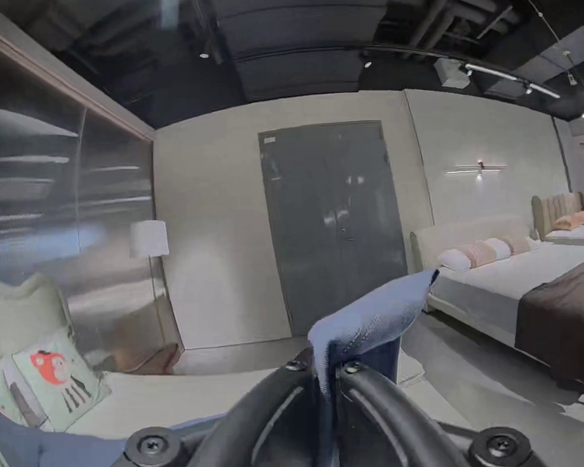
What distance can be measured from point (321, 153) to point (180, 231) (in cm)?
182.6

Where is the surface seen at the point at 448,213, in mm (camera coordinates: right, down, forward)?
(1868, -274, 2455)

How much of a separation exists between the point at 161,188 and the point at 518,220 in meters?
4.641

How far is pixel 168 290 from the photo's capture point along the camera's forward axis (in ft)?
8.540

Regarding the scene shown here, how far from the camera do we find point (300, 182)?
8.447 ft

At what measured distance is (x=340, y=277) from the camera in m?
2.528

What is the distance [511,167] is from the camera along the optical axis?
2.402 meters

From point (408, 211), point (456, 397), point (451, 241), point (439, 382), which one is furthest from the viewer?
point (408, 211)

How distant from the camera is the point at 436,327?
1.917 m

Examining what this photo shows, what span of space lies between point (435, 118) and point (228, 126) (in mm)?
2594

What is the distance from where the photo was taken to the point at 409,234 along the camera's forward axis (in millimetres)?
2503

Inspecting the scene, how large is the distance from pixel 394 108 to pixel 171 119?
2840 mm

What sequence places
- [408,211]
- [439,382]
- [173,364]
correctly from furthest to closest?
[408,211], [173,364], [439,382]

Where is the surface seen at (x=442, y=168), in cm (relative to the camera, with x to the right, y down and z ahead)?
(181.3, -83.9, 247.3)

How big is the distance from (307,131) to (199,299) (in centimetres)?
226.2

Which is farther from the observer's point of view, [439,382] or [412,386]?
[439,382]

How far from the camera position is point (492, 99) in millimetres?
2447

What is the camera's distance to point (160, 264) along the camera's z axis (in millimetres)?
2577

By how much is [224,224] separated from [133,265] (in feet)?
3.541

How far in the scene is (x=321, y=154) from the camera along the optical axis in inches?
101.26

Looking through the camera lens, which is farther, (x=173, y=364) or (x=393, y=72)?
(x=393, y=72)

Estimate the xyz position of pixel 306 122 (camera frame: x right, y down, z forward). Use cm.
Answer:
(12.6, -128.3, 259.0)
